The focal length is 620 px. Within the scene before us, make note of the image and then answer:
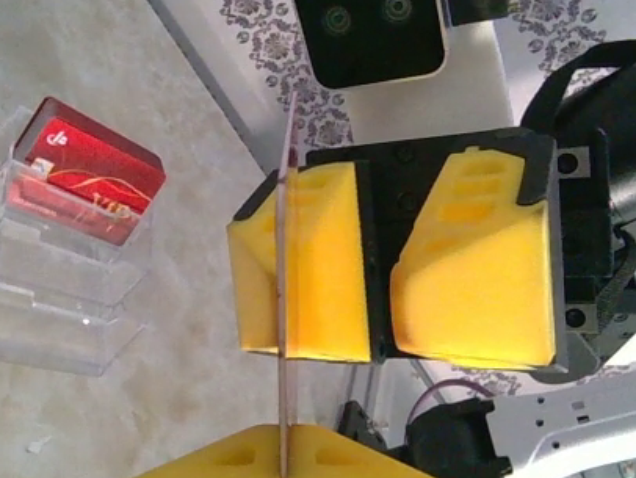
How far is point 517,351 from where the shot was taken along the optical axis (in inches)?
4.86

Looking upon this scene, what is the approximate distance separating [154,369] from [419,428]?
0.749 feet

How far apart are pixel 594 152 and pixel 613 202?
0.205 feet

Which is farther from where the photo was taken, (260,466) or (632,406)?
(632,406)

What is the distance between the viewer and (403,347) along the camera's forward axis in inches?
4.73

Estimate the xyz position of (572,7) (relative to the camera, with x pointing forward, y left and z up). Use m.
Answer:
(0.629, -0.254, 0.232)

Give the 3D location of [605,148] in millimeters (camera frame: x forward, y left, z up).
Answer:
(185, -84, 27)

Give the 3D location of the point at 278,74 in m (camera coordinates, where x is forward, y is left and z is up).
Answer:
(0.725, 0.048, 0.194)

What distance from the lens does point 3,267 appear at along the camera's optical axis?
0.341 metres

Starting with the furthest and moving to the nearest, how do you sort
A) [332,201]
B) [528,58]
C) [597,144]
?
[528,58] → [597,144] → [332,201]

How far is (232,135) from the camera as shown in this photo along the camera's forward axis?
677 millimetres

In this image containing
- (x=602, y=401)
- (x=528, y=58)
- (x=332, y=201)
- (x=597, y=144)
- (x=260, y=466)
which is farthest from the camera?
(x=528, y=58)

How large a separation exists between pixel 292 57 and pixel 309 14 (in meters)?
0.549

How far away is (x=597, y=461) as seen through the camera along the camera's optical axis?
17.94 inches

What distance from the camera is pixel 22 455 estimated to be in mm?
304

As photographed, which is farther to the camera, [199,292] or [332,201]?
[199,292]

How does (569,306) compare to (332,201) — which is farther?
(569,306)

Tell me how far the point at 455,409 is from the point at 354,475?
46.0 cm

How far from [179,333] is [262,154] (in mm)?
360

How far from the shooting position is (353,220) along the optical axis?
165 mm

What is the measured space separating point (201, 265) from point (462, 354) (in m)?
0.414

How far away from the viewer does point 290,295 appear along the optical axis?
12.5 centimetres

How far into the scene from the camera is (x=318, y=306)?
144 mm
